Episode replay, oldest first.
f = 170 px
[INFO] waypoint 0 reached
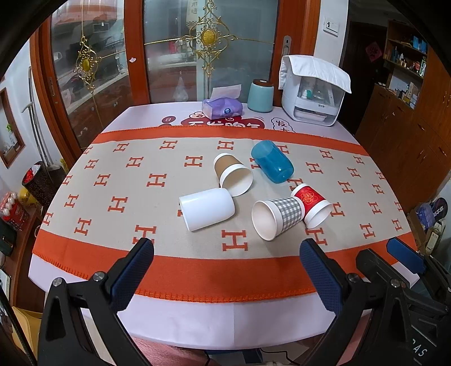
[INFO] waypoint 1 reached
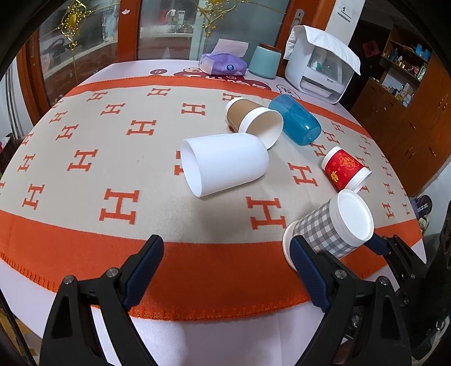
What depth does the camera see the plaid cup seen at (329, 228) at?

12.3 cm

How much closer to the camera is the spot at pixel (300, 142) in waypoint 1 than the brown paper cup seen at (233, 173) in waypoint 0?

5.0 cm

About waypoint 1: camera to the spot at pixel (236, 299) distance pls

14.1 cm

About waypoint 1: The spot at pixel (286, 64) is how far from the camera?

58.4 cm

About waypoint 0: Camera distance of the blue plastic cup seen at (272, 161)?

39.4 cm

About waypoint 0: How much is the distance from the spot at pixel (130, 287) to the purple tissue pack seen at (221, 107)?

63.4 cm

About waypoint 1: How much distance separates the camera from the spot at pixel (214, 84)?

40.8 cm

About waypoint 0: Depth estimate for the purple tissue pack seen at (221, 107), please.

59.2 cm

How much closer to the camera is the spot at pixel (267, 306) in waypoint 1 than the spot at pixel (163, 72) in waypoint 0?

50.9 cm

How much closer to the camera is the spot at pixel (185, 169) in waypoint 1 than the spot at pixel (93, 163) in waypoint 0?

22.4 cm

